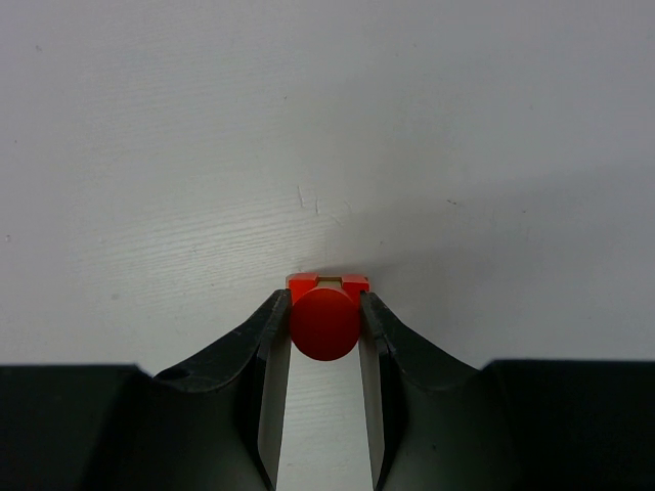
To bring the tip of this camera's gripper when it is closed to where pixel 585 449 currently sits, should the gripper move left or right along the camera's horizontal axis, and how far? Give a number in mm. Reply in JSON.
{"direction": "right", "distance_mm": 19}

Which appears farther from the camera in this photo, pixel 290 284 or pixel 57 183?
pixel 57 183

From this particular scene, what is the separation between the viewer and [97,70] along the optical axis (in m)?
0.27

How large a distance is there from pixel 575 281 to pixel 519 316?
4.3cm

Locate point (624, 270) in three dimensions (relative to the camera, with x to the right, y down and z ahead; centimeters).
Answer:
(19.5, 1.7, 25.9)

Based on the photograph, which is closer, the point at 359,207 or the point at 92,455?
the point at 92,455

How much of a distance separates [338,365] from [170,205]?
0.15m

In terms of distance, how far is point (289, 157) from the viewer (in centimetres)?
26.6

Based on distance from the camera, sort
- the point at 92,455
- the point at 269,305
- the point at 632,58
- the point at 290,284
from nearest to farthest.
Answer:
the point at 92,455 < the point at 269,305 < the point at 290,284 < the point at 632,58

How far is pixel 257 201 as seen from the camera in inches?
10.51

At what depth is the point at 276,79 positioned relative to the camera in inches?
10.47

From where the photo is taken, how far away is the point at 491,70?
0.856 ft

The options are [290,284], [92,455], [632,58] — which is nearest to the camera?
[92,455]

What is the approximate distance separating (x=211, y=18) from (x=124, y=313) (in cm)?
20.6

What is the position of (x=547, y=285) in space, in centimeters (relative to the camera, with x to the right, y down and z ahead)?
(14.5, 2.7, 26.1)

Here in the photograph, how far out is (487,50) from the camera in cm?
26.1

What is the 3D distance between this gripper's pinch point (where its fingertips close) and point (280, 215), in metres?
0.13

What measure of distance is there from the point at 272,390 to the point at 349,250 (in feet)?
0.57

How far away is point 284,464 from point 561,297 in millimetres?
214

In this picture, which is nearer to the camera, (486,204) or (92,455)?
(92,455)

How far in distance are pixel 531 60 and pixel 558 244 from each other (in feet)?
0.40

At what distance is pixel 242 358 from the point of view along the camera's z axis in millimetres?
84

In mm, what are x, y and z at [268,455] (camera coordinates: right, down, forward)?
(-12, 47, 89)

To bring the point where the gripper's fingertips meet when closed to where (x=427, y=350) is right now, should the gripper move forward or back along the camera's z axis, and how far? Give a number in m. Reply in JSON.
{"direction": "back", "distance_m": 0.061}

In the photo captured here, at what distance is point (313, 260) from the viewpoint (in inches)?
10.47

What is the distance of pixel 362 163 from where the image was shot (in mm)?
264

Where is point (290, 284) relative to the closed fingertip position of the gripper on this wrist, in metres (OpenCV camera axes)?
(-0.016, -0.001, 0.046)
